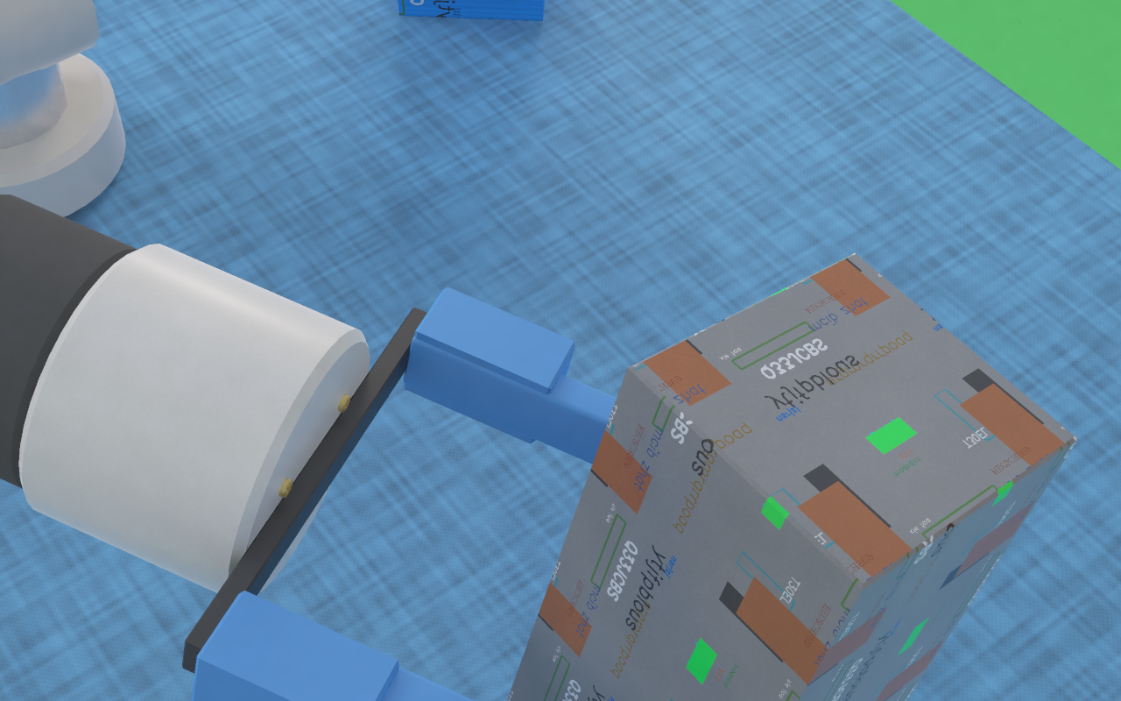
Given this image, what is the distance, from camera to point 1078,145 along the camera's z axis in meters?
0.803

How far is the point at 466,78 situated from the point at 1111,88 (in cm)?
125.0

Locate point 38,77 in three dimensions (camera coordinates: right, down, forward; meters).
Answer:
(-0.228, -0.119, 0.734)

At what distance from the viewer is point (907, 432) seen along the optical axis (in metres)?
0.361

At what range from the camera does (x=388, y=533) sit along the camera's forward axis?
66.1 cm

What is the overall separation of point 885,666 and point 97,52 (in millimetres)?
588

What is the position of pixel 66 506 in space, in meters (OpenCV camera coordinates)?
(-0.124, 0.039, 0.422)

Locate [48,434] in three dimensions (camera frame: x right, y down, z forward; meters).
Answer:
(-0.125, 0.020, 0.411)

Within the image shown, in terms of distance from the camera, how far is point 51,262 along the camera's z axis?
0.424 m

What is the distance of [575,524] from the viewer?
1.283ft

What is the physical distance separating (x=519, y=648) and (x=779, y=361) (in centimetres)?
29.1

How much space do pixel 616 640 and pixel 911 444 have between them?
0.086 metres

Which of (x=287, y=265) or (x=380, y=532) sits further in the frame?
(x=287, y=265)

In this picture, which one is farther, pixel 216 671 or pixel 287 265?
pixel 287 265

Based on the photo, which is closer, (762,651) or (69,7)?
(762,651)

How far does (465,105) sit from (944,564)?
501 millimetres

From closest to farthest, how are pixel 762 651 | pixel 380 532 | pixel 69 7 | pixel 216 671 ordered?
pixel 762 651 → pixel 216 671 → pixel 380 532 → pixel 69 7

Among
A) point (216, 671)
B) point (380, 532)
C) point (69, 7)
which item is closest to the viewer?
point (216, 671)

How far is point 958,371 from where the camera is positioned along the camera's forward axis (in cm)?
37.9

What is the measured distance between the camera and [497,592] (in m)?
0.645

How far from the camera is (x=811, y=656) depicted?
34.5cm

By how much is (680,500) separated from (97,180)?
485mm

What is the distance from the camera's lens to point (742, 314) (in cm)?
37.6
